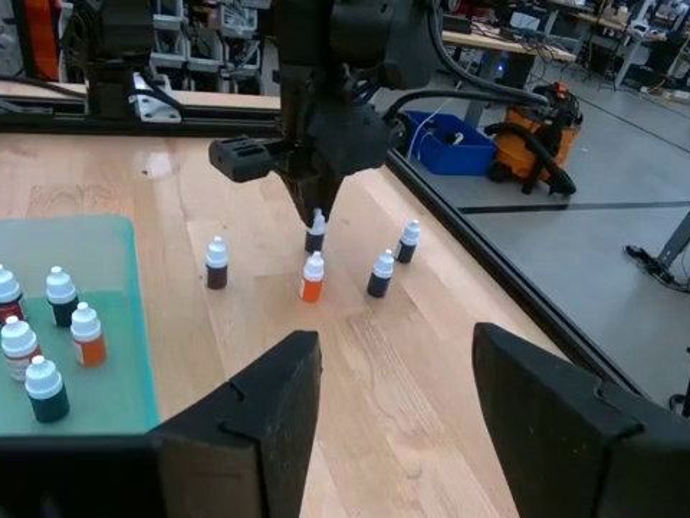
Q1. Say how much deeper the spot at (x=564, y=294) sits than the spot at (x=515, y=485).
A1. Approximately 1.92 metres.

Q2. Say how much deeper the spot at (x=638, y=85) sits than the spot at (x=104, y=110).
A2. Approximately 4.98 metres.

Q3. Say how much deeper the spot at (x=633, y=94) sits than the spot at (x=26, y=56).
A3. Approximately 3.20 metres.

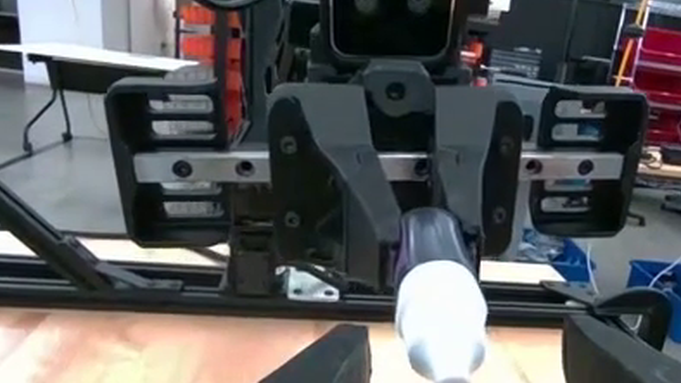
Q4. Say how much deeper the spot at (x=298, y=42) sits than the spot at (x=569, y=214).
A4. Approximately 0.11 metres.

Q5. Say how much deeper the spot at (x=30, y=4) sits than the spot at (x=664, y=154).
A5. Approximately 2.86 metres.

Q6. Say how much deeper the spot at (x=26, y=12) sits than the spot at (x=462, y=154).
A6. Approximately 5.04 metres.

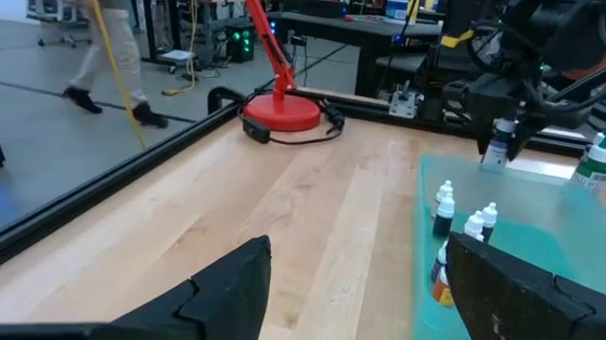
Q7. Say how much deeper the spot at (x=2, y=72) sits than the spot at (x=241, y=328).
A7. Approximately 3.72 metres.

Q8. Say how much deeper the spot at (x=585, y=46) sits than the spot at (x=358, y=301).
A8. Approximately 0.05 metres.

